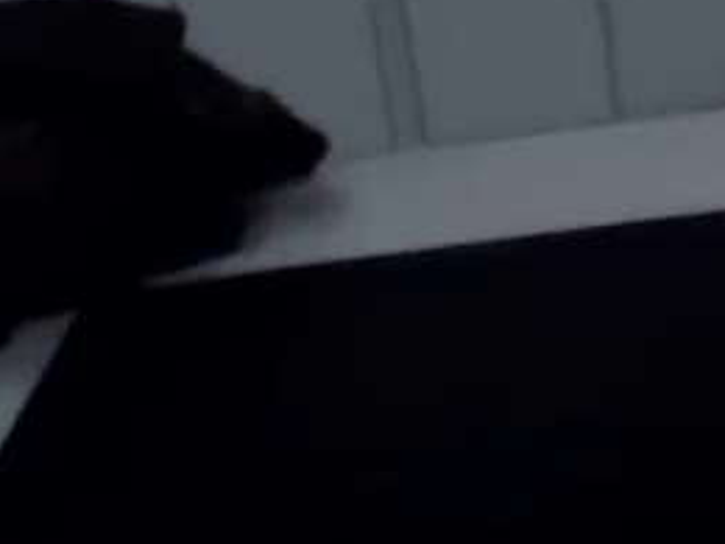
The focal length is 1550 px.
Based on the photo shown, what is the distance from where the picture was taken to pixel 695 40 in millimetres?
3568

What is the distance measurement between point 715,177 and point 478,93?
2708 millimetres

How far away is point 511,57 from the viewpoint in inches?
142.49

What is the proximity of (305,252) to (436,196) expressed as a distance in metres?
0.114

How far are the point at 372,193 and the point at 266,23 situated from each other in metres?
2.625

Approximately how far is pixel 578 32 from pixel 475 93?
0.945 ft

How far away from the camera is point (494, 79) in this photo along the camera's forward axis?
11.949 feet

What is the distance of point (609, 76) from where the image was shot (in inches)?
142.53

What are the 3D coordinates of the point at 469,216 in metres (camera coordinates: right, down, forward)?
(0.069, -0.036, 0.988)

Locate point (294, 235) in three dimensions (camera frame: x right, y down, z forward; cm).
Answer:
(-4.5, -2.4, 100.7)

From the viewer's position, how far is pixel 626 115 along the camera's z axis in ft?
11.982

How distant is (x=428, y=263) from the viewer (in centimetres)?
87.9

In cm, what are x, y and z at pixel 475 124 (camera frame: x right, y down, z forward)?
(26.9, -35.5, 368.9)

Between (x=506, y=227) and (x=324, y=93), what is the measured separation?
276.7cm

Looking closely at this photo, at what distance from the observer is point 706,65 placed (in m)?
3.589

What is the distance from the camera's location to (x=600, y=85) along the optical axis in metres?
3.629

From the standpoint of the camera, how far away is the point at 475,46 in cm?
361.5
